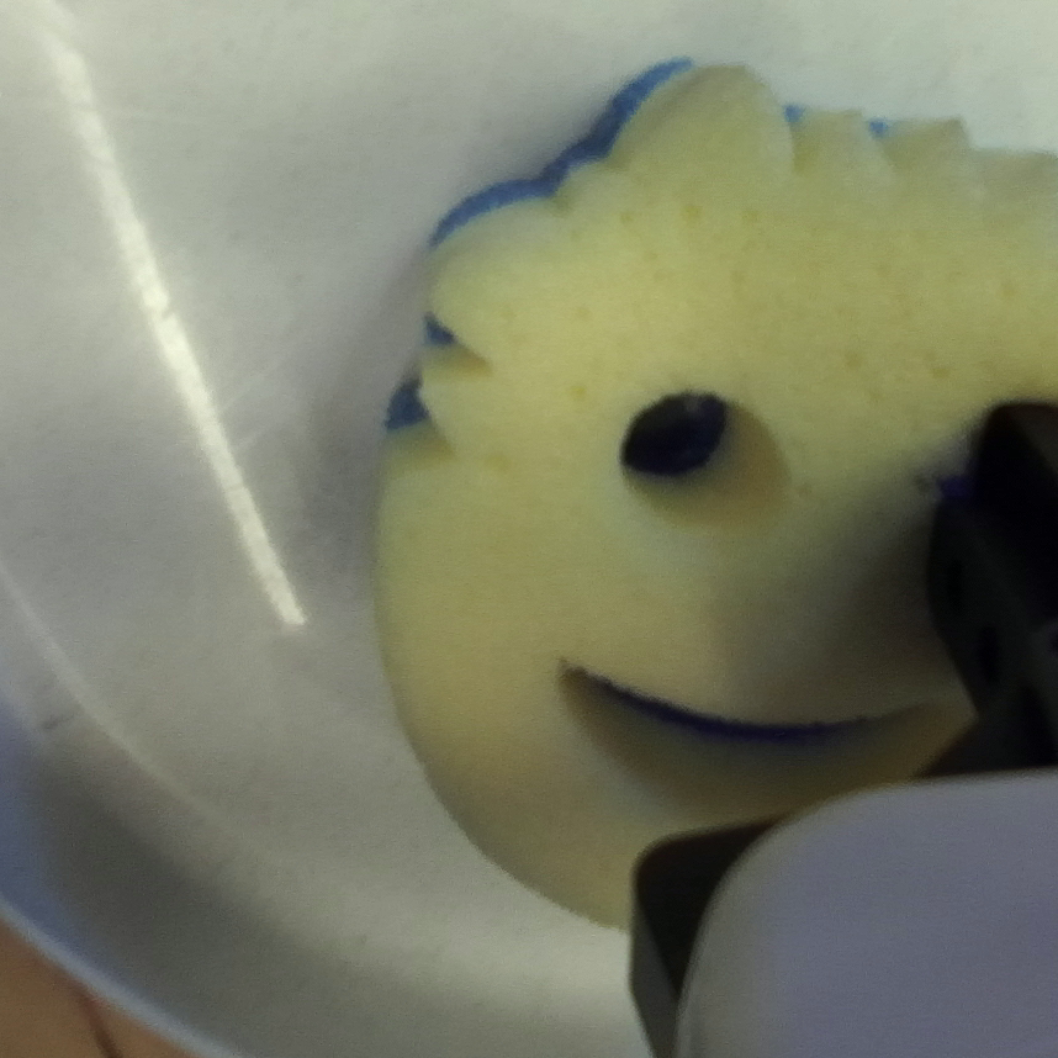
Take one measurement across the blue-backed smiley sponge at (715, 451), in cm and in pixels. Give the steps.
Real size ≈ 10.1 cm
Edges: (481, 849), (910, 122)
Size in the image = √((910 − 481)² + (849 − 122)²) = 844 px
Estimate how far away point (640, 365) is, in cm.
14.4
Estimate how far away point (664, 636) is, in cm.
15.7
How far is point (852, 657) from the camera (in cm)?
15.8
